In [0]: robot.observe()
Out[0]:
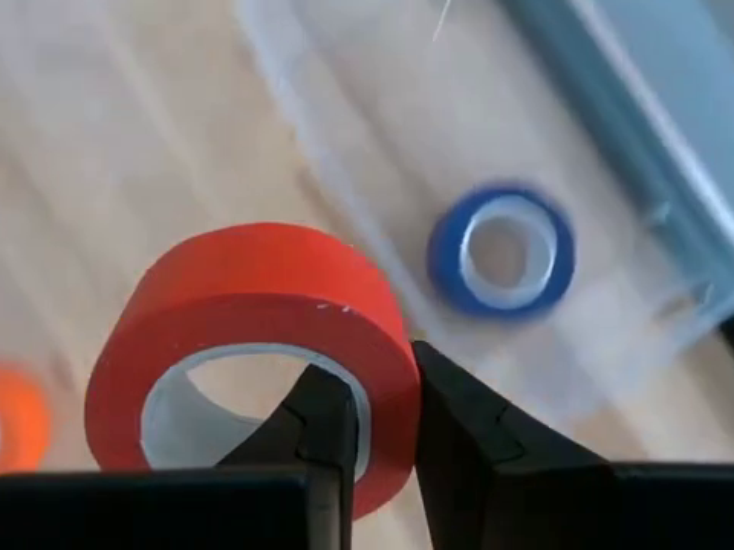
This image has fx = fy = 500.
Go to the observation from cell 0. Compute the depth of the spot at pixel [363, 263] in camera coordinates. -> 4.0 in
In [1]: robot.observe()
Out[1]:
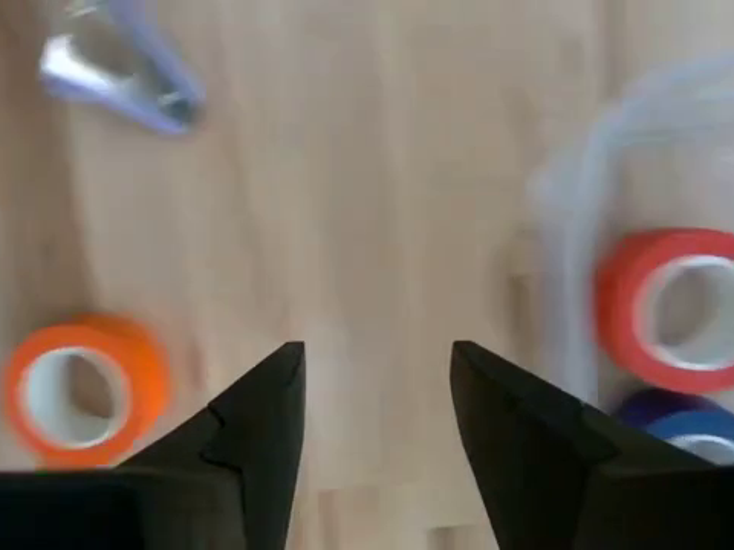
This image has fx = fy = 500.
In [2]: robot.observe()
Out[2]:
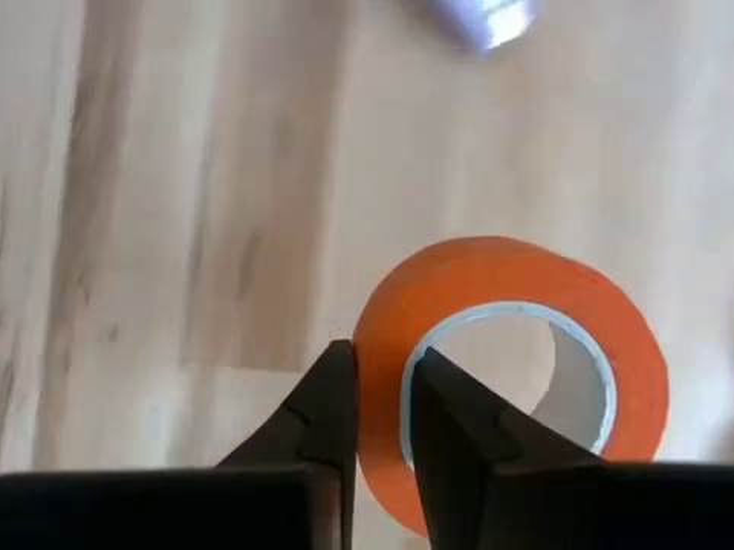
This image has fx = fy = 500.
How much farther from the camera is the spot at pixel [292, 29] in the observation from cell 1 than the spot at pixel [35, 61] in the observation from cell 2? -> 1.7 in
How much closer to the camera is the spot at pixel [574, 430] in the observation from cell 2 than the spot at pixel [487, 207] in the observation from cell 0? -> 4.3 in
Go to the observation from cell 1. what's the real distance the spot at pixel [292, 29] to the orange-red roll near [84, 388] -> 7.2 in
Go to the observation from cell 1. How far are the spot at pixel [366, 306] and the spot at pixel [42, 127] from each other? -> 6.3 in
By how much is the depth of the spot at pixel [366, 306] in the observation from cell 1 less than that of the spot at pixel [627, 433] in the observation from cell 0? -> 1.3 in
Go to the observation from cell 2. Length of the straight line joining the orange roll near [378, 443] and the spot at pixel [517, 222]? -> 4.8 in
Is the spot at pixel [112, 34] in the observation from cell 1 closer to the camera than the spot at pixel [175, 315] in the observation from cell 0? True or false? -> false
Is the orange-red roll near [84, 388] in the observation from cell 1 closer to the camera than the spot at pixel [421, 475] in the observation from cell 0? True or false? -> false
